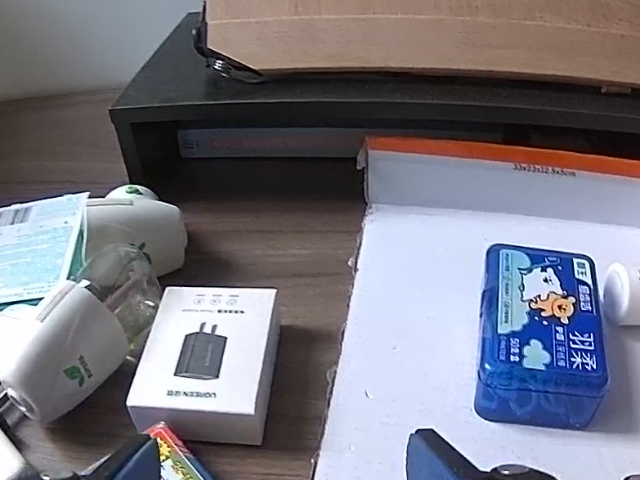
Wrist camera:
<question>Is the charger box at pixel 209,358 too big across to fit between gripper fingers set to 30 mm? (Y/N)</question>
<answer>Y.</answer>
<question>What is the camera-frame offset (left/right, up/down, forward/back) of the blue tin at pixel 539,345 relative to the charger box at pixel 209,358? Report lengths in mm. No need to be exact.</question>
<answer>Right: 143 mm / up: 7 mm / back: 26 mm.</answer>
